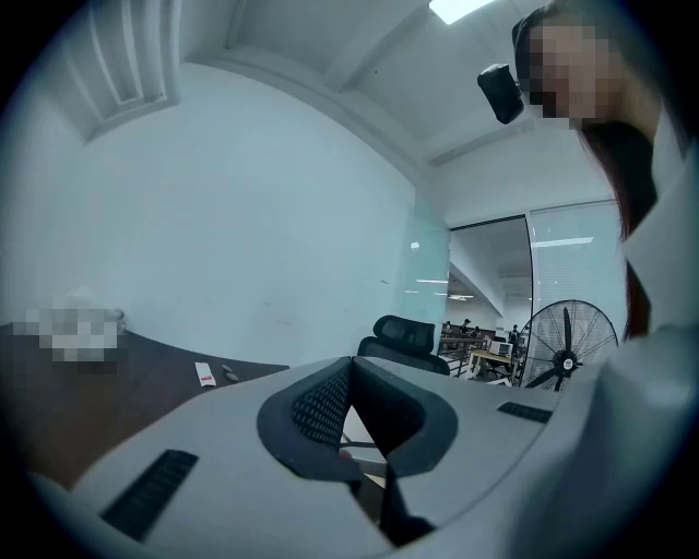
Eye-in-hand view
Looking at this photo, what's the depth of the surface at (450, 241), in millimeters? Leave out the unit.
2136
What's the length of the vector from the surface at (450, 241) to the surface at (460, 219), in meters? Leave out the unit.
0.385
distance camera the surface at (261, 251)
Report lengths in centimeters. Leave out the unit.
86.5
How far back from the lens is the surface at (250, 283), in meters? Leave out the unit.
0.824
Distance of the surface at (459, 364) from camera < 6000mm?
yes
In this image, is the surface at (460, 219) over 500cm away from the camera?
no
